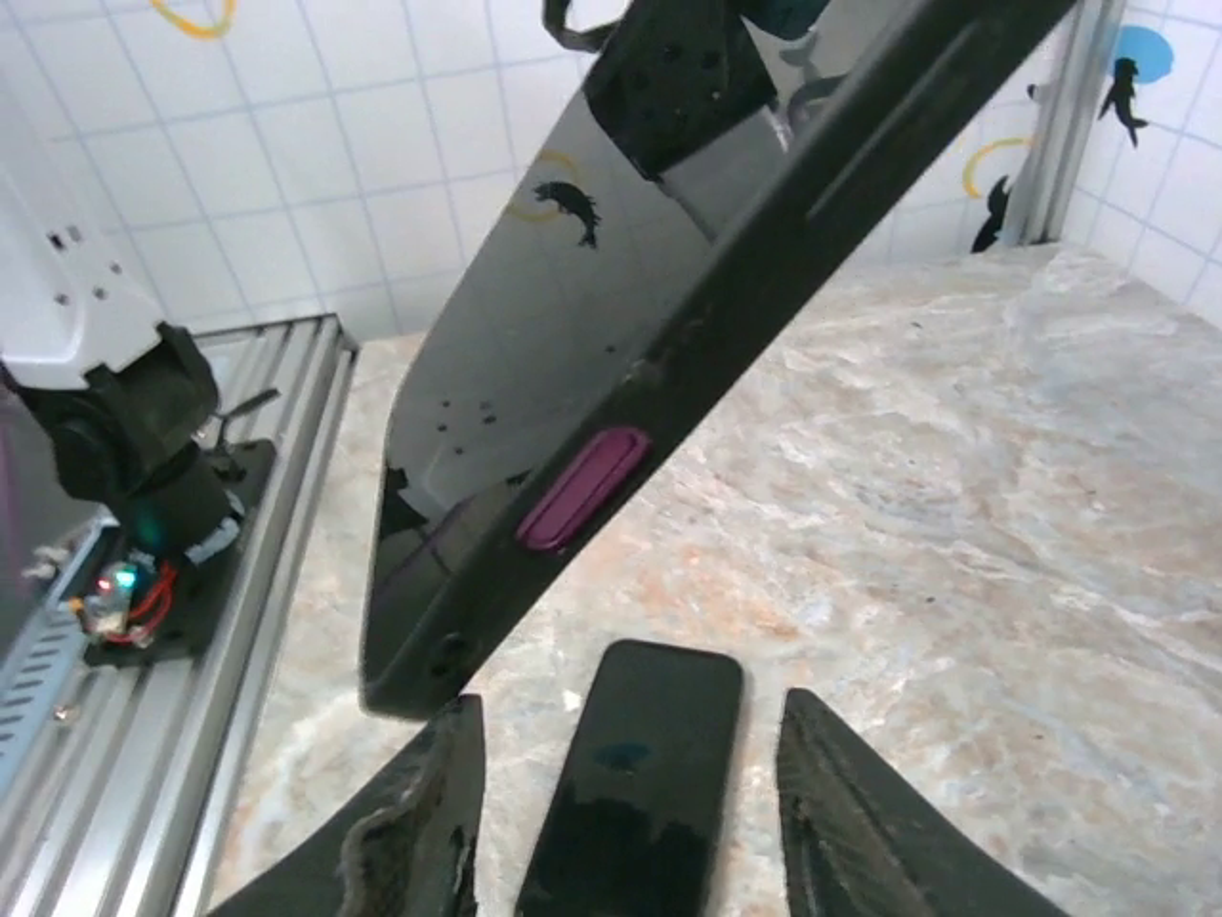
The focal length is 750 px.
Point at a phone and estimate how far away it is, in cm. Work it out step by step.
Location: (625, 849)
Opposite edges: (562, 775), (722, 802)
Span in pixels = √((722 - 562)² + (802 - 775)²) = 162 px
Real span ≈ 7.2 cm
Distance from the camera = focal length · real span / span in pixels = 750 · 7.2 / 162 = 33.3 cm
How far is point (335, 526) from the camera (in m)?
0.50
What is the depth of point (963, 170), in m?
0.75
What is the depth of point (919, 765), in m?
0.34
